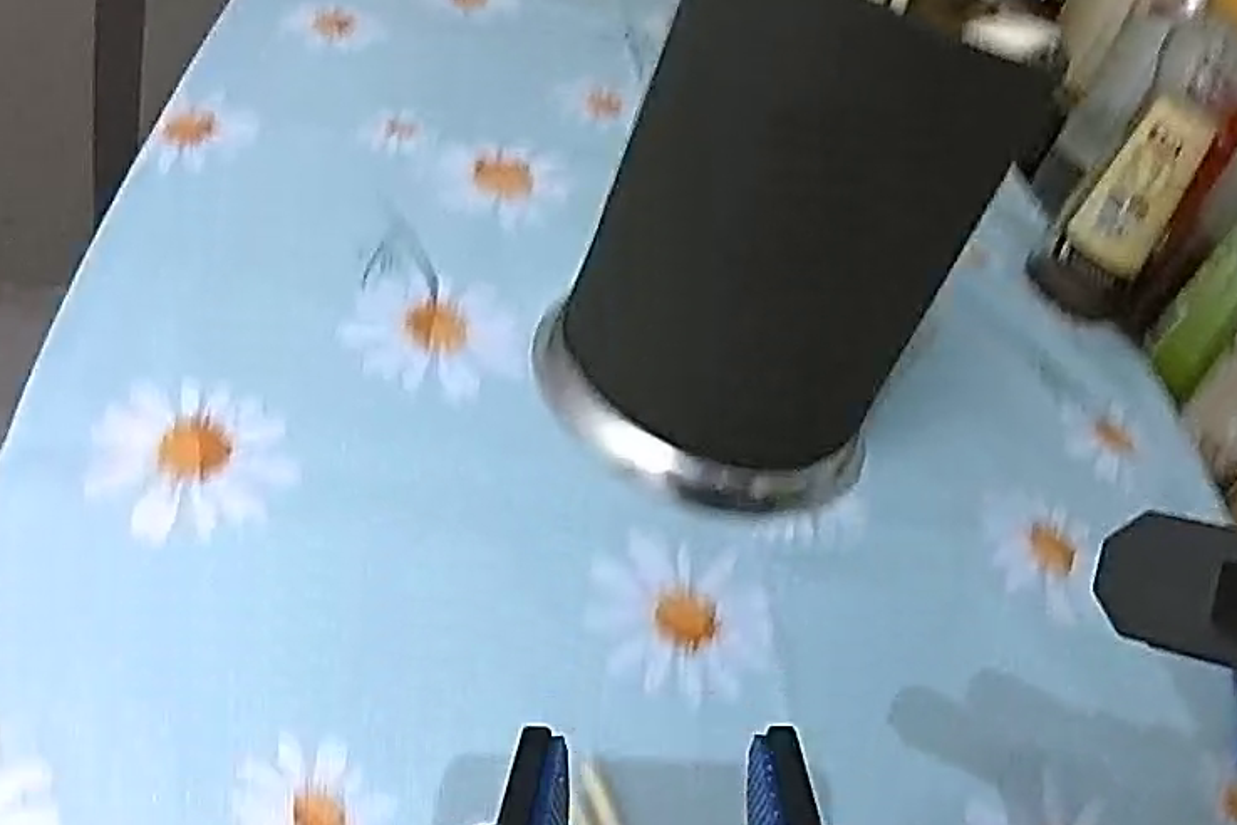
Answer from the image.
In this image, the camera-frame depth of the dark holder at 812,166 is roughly 0.247 meters.
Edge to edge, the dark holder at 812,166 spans 0.097 meters.
